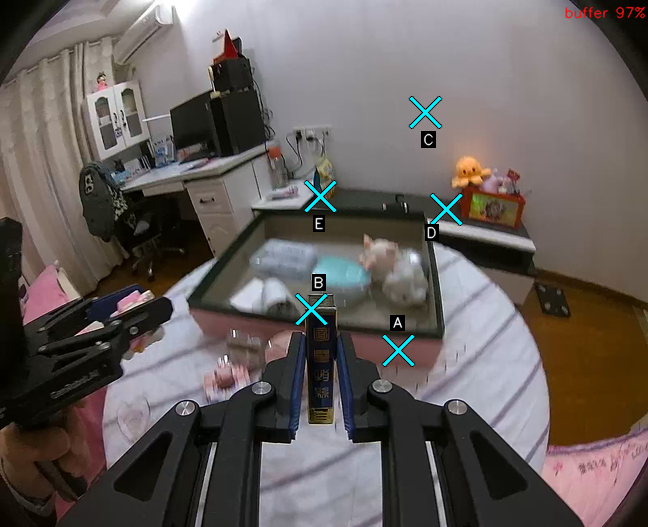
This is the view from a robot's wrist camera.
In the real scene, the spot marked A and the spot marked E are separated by 1218 millimeters, point to point.
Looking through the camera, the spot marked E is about 1318 millimeters away.
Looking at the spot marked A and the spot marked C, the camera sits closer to the spot marked A.
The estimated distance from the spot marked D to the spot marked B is 1241 millimeters.
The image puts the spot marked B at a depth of 112 millimeters.
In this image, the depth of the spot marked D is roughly 1111 millimeters.
